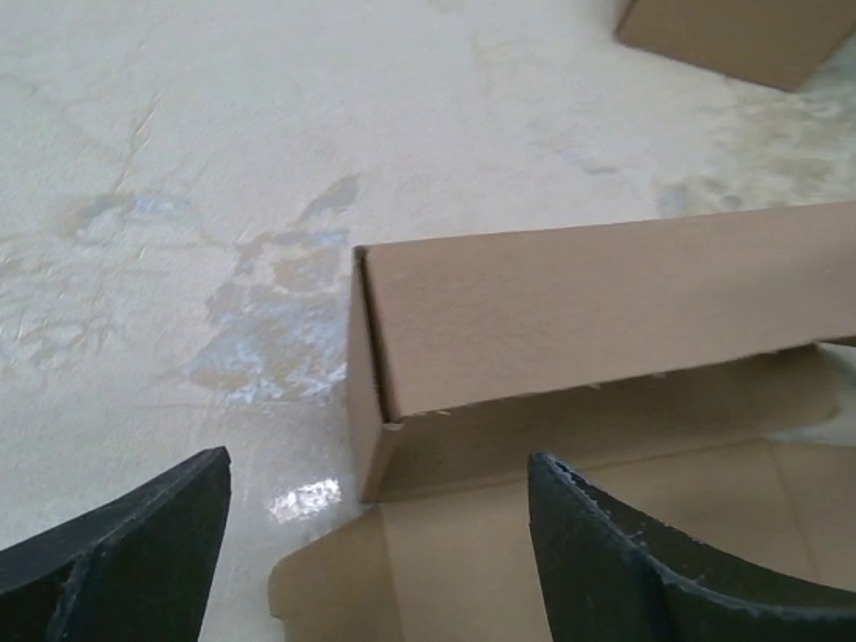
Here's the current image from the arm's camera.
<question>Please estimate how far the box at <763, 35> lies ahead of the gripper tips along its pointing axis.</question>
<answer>25.6 cm.</answer>
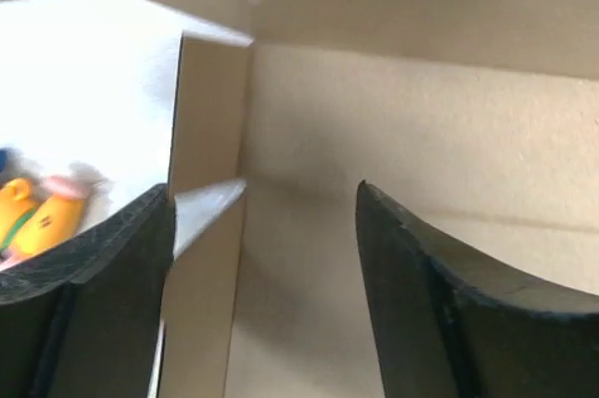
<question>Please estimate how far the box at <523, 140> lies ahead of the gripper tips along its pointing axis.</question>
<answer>2.8 cm.</answer>
